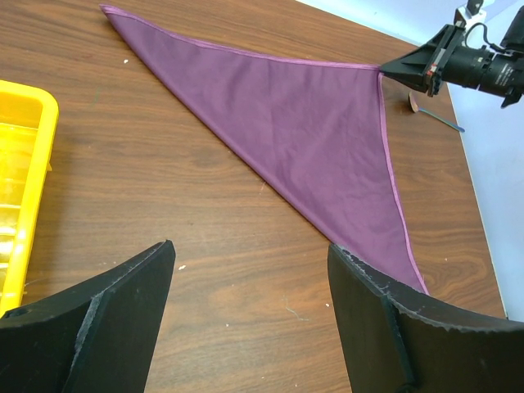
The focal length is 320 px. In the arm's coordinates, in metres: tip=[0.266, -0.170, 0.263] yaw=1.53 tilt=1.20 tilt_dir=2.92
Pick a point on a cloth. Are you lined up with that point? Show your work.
Cloth: at (303, 120)
Where the gripper would land if it went straight down: (163, 283)
Gap right in the image ~ 0.194 m
Gap up in the image ~ 0.263 m
Image right, in the arm's axes = (cos(yaw), sin(yaw)) = (cos(1.53), sin(1.53)) = (0.041, 0.999)
Image up, in the arm's axes = (-sin(yaw), cos(yaw)) = (-0.999, 0.041)
Move = gap right * image right + gap up * image up = 0.194 * (0.041, 0.999) + 0.263 * (-0.999, 0.041) = (-0.255, 0.205) m
New position = tip + move = (0.266, -0.170) + (-0.255, 0.205) = (0.011, 0.035) m
Distance to move = sqrt((-0.255)**2 + 0.205**2) = 0.327 m
Lined up (within 0.02 m)? 0.327 >= 0.02, so no
